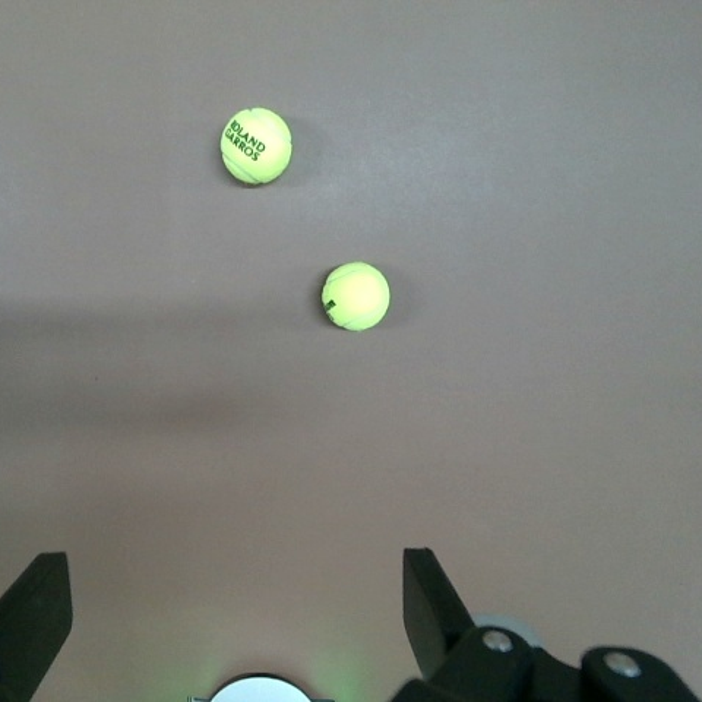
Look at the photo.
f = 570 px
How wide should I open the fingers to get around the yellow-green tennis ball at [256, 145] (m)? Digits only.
0.067
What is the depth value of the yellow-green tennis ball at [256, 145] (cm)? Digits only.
51.6
